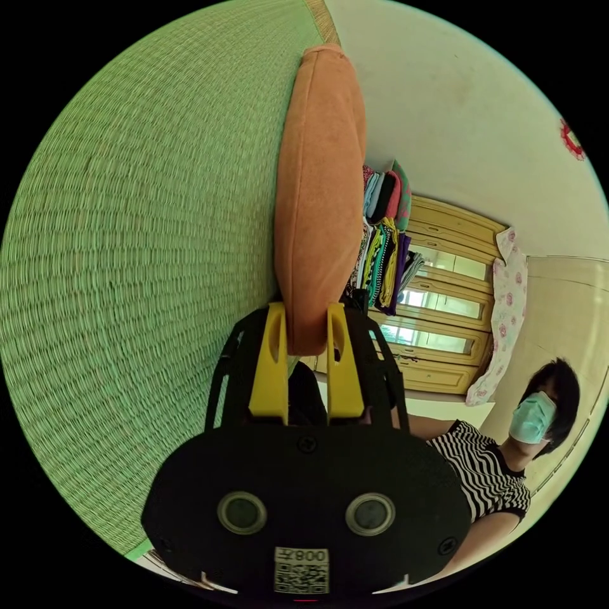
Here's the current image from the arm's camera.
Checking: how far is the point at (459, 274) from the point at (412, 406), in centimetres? around 155 centimetres
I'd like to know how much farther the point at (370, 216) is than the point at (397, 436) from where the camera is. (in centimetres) around 104 centimetres
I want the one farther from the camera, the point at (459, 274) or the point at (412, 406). the point at (412, 406)
